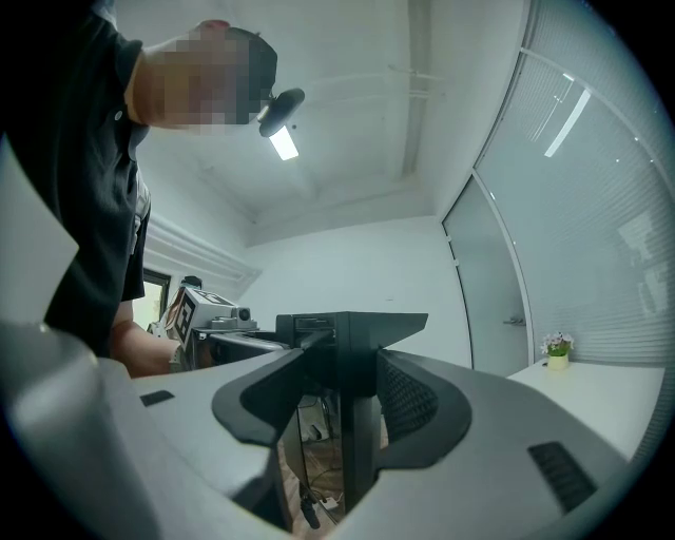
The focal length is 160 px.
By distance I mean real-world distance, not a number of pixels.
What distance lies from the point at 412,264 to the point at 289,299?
174.7 cm

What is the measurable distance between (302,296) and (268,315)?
607 millimetres

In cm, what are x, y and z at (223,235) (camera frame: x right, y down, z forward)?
(-187.6, -52.8, 219.2)

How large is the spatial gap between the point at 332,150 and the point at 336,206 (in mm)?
882

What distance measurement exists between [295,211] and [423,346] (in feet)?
9.40

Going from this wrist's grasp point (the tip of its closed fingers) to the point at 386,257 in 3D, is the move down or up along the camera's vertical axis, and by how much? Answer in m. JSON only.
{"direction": "up", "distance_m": 0.195}

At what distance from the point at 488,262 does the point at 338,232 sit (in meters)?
1.90

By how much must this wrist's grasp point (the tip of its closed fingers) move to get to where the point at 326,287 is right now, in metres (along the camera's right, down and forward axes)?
(-0.176, 0.200, 2.006)

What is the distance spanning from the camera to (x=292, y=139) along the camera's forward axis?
1.26m

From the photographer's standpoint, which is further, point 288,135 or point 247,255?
point 247,255

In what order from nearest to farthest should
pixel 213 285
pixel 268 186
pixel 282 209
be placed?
1. pixel 213 285
2. pixel 268 186
3. pixel 282 209

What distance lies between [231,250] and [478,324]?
3591 mm

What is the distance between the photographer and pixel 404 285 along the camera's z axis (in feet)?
6.28

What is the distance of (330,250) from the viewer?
88.94 inches

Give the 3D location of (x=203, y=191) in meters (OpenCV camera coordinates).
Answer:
(-2.061, -1.162, 1.814)

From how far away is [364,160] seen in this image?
2264 mm

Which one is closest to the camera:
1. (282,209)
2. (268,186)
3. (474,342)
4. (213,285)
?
(474,342)

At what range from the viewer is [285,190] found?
2.58 metres

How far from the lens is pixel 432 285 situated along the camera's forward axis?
1.83m

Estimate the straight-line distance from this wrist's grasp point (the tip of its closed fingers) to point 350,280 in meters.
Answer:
1.98

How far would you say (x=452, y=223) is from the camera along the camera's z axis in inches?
67.67

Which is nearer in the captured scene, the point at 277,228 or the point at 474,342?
the point at 474,342

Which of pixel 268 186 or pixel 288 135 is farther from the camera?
pixel 268 186

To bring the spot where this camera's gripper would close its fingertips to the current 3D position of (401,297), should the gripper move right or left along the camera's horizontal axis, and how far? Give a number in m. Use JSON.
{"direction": "right", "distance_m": 0.765}

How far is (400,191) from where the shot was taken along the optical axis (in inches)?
94.66

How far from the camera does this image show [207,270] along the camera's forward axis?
6.349 ft

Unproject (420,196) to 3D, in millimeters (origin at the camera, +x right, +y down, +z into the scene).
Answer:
(1304, -1171, 2302)
